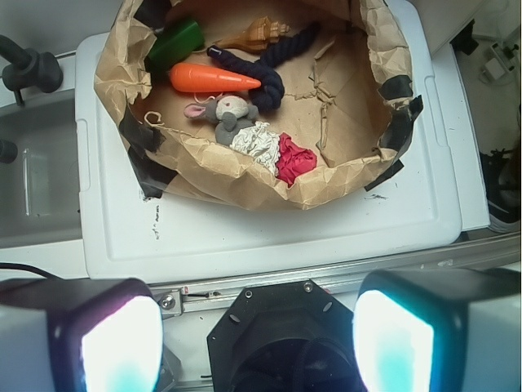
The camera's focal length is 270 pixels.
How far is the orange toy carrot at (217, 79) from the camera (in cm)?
28.2
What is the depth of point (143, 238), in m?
0.29
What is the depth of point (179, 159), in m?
0.18
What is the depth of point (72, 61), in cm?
32.3
